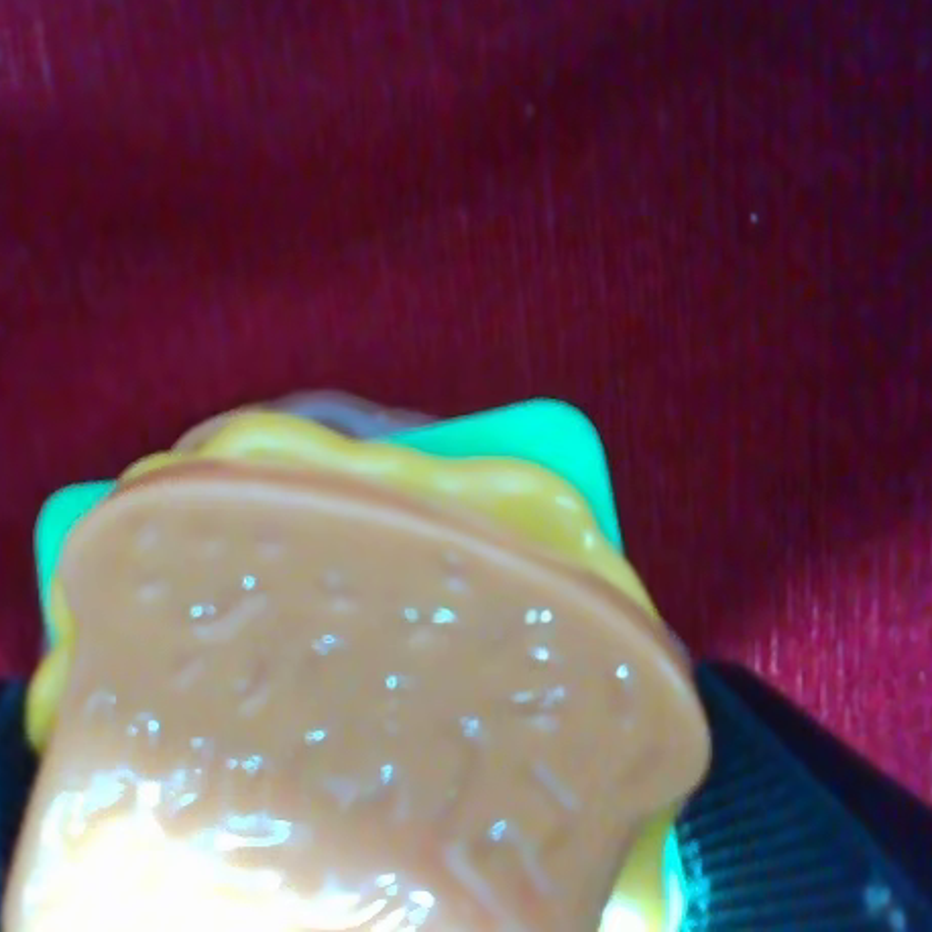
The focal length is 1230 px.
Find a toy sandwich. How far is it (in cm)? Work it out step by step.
Position in the image: (359, 686)
Edges: (37, 671), (688, 671)
Size in the image = 688 - 37 = 651 px
True size ≈ 5.1 cm
Distance = focal length · true size / size in the image = 1230 · 5.1 / 651 = 9.6 cm
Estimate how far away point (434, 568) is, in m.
0.093
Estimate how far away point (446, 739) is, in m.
0.089
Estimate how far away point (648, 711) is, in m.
0.093
